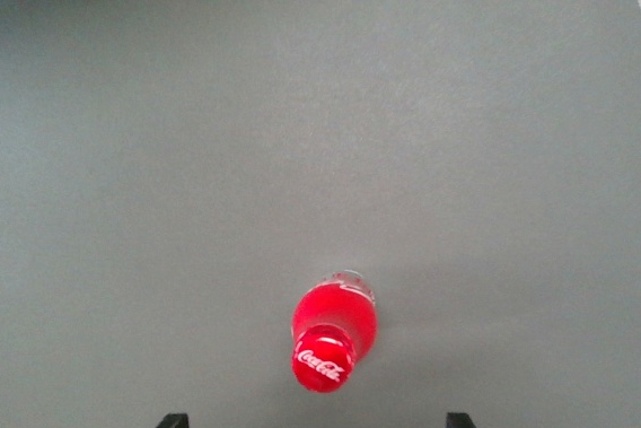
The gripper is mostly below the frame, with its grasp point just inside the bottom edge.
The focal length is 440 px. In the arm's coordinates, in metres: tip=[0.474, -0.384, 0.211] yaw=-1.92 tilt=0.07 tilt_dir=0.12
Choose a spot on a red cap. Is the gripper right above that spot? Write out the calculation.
Red cap: at (324, 361)
Spot straight below the gripper: (319, 394)
Error right in the image ~ 0.002 m
Error up in the image ~ 0.014 m
Image right, in the arm's axes = (cos(yaw), sin(yaw)) = (cos(-1.92), sin(-1.92)) = (-0.342, -0.940)
Image up, in the arm's axes = (-sin(yaw), cos(yaw)) = (0.940, -0.342)
Move = error right * image right + error up * image up = 0.002 * (-0.342, -0.940) + 0.014 * (0.940, -0.342) = (0.012, -0.007) m
Target = tip + move = (0.474, -0.384) + (0.012, -0.007) = (0.486, -0.391) m
Length of the move = sqrt(0.012**2 + (-0.007)**2) = 0.014 m
Lined up (within 0.02 m)? 0.014 < 0.02, so yes
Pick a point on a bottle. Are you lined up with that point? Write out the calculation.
Bottle: at (333, 316)
Spot straight below the gripper: (319, 394)
Error right in the image ~ 0.005 m
Error up in the image ~ 0.027 m
Image right, in the arm's axes = (cos(yaw), sin(yaw)) = (cos(-1.92), sin(-1.92)) = (-0.342, -0.940)
Image up, in the arm's axes = (-sin(yaw), cos(yaw)) = (0.940, -0.342)
Move = error right * image right + error up * image up = 0.005 * (-0.342, -0.940) + 0.027 * (0.940, -0.342) = (0.024, -0.014) m
Target = tip + move = (0.474, -0.384) + (0.024, -0.014) = (0.498, -0.398) m
Length of the move = sqrt(0.024**2 + (-0.014)**2) = 0.028 m
Lined up (within 0.02 m)? 0.028 >= 0.02, so no
